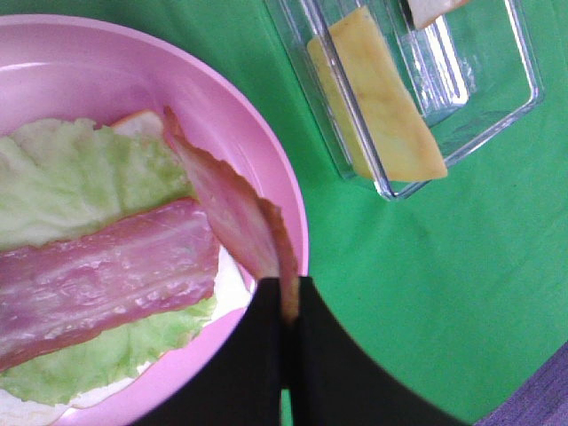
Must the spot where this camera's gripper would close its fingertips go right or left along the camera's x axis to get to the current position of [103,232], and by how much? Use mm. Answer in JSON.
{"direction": "left", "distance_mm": 75}

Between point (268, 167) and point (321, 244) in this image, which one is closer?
point (268, 167)

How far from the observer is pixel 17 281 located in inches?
6.72

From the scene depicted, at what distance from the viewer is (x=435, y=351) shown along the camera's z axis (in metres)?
0.313

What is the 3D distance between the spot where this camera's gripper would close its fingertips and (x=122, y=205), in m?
0.101

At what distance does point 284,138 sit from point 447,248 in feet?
0.486

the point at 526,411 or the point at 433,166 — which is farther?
the point at 526,411

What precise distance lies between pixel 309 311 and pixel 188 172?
114 mm

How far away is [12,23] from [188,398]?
0.159 meters

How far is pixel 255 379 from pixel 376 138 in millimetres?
160

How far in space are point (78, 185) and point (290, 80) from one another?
127mm

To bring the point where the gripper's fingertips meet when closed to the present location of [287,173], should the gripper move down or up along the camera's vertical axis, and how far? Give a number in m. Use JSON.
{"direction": "up", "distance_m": 0.042}

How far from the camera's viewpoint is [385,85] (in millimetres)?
188

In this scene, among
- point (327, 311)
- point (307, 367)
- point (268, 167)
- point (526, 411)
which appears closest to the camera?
point (307, 367)

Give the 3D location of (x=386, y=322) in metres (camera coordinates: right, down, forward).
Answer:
(0.069, 0.086, 0.292)

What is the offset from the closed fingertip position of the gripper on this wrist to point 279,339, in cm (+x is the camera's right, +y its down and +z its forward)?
(-0.1, -0.2, -3.2)

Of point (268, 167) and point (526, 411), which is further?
point (526, 411)

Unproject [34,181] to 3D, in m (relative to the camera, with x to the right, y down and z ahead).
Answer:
(-0.098, -0.005, 0.175)

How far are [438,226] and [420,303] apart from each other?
5.5 cm

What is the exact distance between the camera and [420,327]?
305 millimetres

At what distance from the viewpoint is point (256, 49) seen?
0.782ft

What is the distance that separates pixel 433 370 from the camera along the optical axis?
31.4 cm

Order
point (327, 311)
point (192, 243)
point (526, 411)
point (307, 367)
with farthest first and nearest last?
point (526, 411), point (192, 243), point (327, 311), point (307, 367)

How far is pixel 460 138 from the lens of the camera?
0.256 meters

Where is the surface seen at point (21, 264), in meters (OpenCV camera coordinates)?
(-0.101, 0.027, 0.171)

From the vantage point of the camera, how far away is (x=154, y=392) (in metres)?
0.221

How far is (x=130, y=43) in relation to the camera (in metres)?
0.183
